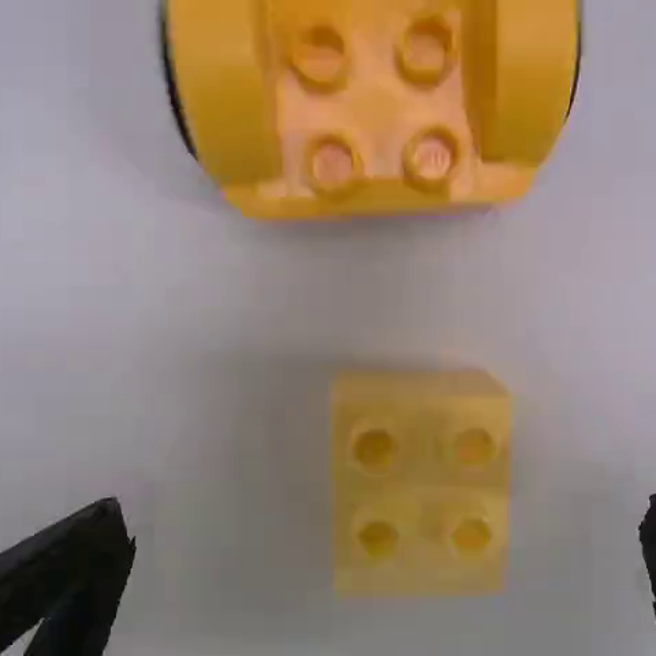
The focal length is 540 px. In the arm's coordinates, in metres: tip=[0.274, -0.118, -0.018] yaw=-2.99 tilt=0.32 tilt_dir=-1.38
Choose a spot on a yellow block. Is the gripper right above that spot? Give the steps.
Yellow block: at (421, 484)
Spot straight below the gripper: (387, 526)
Gap right in the image ≈ 0.005 m
Gap up in the image ≈ 0.008 m
Image right, in the arm's axes = (cos(yaw), sin(yaw)) = (cos(-2.99), sin(-2.99)) = (-0.989, -0.151)
Image up, in the arm's axes = (-sin(yaw), cos(yaw)) = (0.151, -0.989)
Move = gap right · image right + gap up · image up = 0.005 · (-0.989, -0.151) + 0.008 · (0.151, -0.989) = (-0.004, -0.009) m
Goal = tip + move = (0.274, -0.118) + (-0.004, -0.009) = (0.270, -0.127) m
Distance to move = √((-0.004)² + (-0.009)²) = 0.010 m
Lined up (within 0.02 m)? 0.010 < 0.02, so yes
